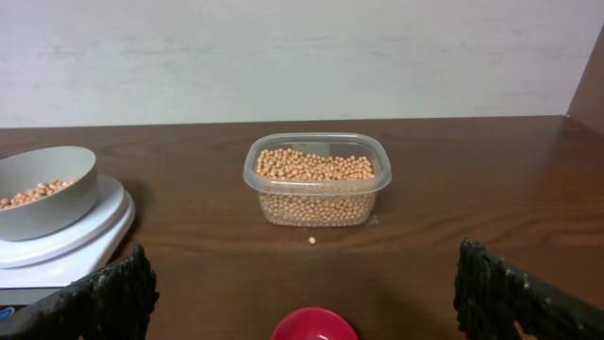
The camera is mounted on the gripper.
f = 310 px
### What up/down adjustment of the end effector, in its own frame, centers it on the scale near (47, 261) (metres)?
down 0.127

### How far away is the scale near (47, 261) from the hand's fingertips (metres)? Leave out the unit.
0.309

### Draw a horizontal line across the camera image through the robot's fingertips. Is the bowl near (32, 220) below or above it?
above

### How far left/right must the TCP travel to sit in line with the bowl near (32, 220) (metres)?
left 0.237

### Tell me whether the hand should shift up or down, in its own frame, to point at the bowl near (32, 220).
down

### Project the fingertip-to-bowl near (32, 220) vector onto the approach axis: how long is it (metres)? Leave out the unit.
0.151

